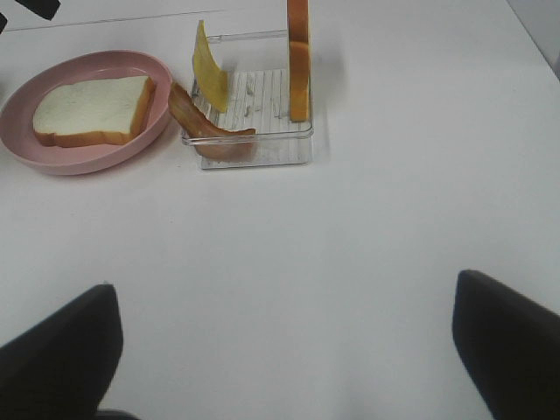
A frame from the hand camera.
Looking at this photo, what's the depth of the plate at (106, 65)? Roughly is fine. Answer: ~0.59 m
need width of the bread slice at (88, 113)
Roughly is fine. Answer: ~0.13 m
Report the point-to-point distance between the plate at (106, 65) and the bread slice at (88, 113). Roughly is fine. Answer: ~0.11 m
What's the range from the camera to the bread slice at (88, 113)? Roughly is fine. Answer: ~0.51 m
